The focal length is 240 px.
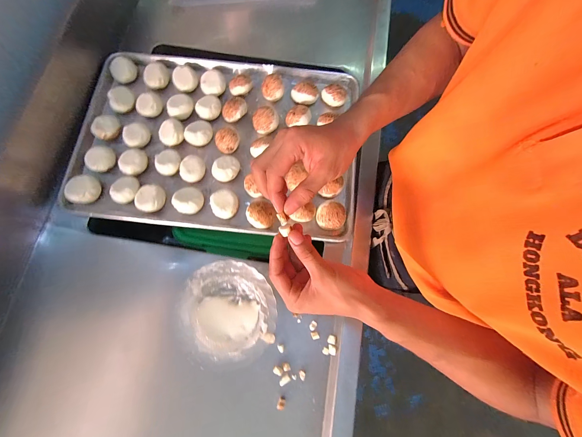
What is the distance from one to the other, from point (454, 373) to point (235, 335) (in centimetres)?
35.0

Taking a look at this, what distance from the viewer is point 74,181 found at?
48.8 centimetres

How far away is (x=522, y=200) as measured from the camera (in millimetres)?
199

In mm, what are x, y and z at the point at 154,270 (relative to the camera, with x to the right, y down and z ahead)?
(-395, 149, 707)

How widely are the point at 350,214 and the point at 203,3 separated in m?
0.70

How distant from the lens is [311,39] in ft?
2.56

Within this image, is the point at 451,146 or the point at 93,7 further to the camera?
the point at 93,7

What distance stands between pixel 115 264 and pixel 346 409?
0.65 metres

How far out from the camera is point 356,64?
83.6 cm

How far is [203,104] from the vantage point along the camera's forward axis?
0.56 meters

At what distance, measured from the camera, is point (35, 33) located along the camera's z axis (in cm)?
51.1

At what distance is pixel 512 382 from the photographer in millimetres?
259

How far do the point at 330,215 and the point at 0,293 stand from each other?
71.7 centimetres

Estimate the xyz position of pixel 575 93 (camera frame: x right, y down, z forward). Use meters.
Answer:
(0.193, -0.084, 0.165)

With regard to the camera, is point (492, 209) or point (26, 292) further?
point (26, 292)

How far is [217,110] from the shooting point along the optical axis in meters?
0.56

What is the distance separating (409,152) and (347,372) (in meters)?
0.39

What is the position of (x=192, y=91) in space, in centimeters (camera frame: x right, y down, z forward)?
(-23.7, -30.5, 58.8)

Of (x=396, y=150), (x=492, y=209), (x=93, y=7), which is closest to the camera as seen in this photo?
(x=492, y=209)

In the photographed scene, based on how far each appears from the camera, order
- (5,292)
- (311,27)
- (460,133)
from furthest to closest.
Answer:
(311,27) > (5,292) > (460,133)

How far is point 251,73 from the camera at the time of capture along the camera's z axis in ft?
1.97

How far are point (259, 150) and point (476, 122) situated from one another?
372 mm

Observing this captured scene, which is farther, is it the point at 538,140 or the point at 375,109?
the point at 375,109
